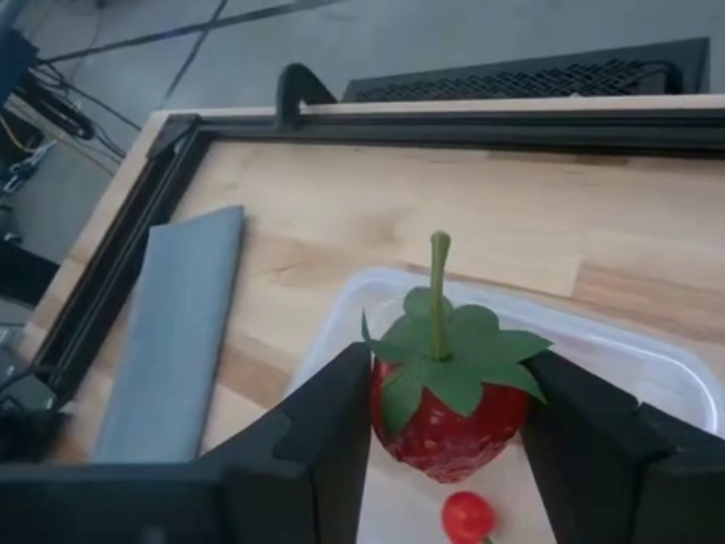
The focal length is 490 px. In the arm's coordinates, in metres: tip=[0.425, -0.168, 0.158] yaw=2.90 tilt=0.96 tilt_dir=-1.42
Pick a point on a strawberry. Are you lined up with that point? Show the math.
Strawberry: pixel (452, 386)
Going straight down, the gripper lands at: (444, 358)
Offset right in the image ≈ 0.008 m
Offset up in the image ≈ -0.011 m
Image right, in the arm's axes = (cos(yaw), sin(yaw)) = (cos(2.90), sin(2.90)) = (-0.971, 0.239)
Image up, in the arm's axes = (-sin(yaw), cos(yaw)) = (-0.239, -0.971)
Move = offset right × image right + offset up × image up = 0.008 × (-0.971, 0.239) + (-0.011) × (-0.239, -0.971) = (-0.005, 0.013) m
New position = tip + move = (0.425, -0.168) + (-0.005, 0.013) = (0.420, -0.155) m
Length of the move = √((-0.005)² + 0.013²) = 0.014 m
Lined up (within 0.02 m)? 0.014 < 0.02, so yes
